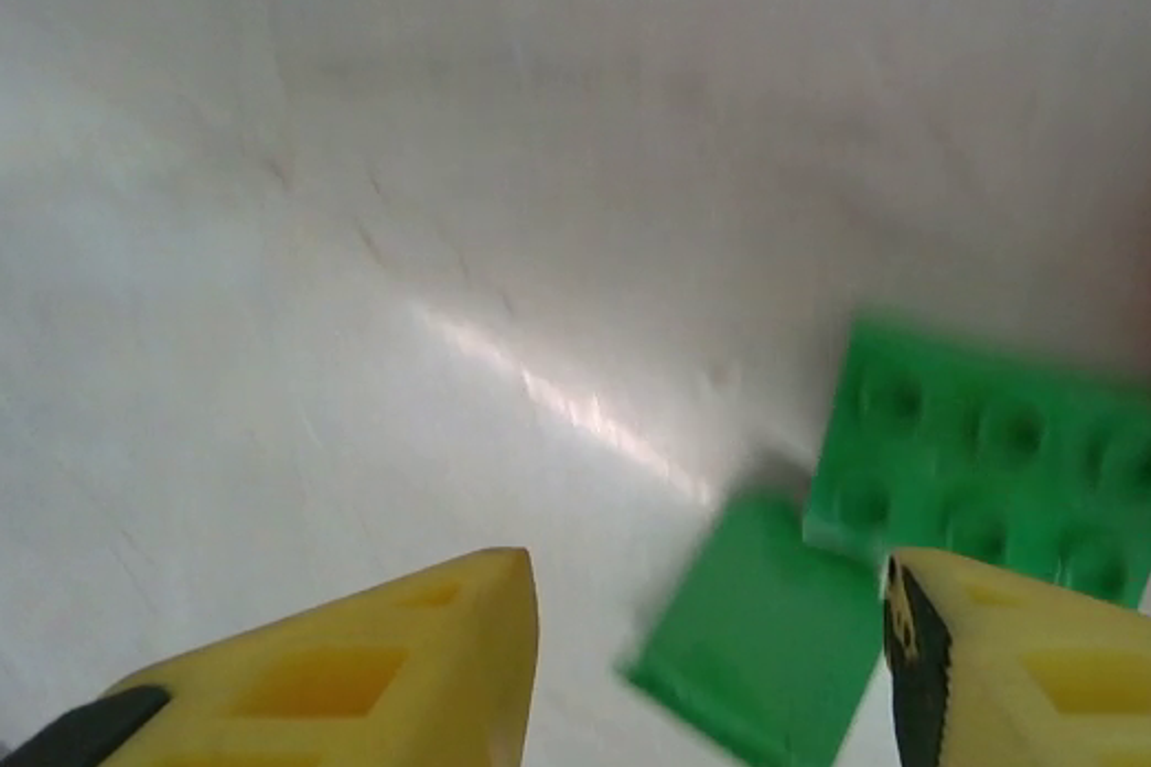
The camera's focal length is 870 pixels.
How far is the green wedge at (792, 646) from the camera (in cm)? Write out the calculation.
Physical size: about 3.2 cm
Edges: (683, 578), (863, 690)
Size in the image = sqrt((863 - 683)^2 + (690 - 578)^2) = 212 px
Distance = focal length * physical size / size in the image = 870 * 3.2 / 212 = 13.1 cm
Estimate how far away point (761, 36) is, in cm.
13.6
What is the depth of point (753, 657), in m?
0.130
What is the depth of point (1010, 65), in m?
0.130
